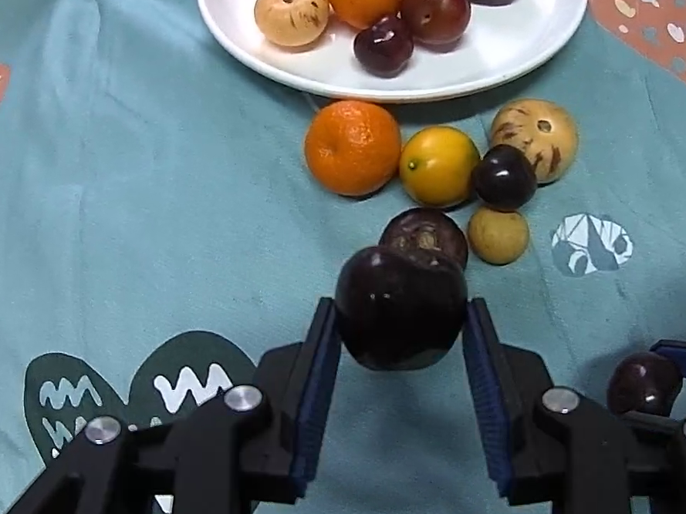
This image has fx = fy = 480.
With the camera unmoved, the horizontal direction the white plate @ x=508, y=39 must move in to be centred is left.
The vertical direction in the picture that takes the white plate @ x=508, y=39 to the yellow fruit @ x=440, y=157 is down.
